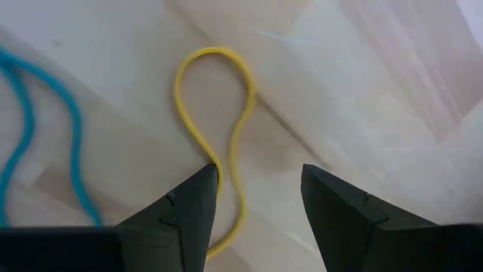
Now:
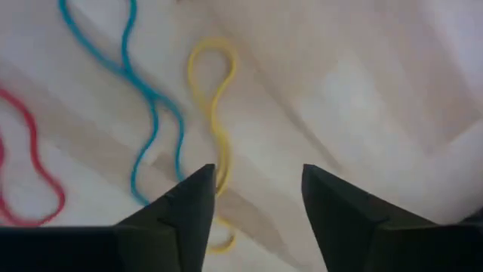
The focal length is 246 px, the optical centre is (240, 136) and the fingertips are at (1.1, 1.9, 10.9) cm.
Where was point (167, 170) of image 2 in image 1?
[63, 192]
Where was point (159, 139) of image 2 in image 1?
[42, 144]
